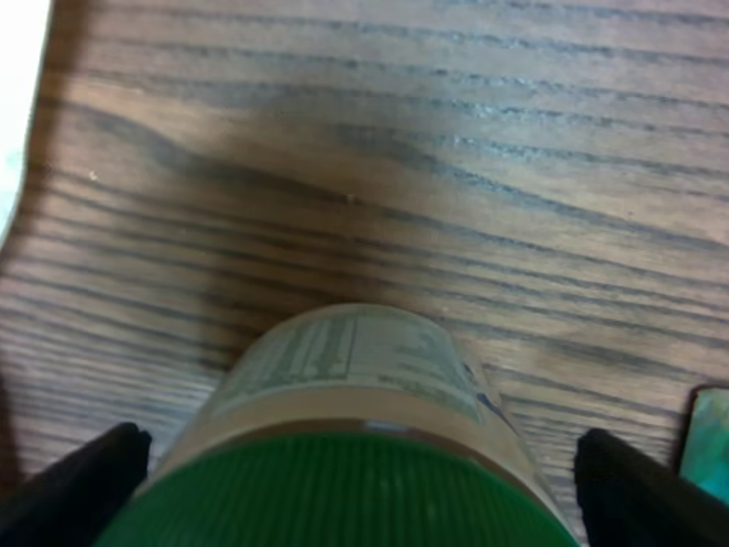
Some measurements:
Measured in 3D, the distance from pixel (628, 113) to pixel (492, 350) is 61 millimeters.
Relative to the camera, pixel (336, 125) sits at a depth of 108 millimeters.
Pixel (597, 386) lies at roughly 118 millimeters from the camera.
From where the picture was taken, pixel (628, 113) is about 106 millimeters away.
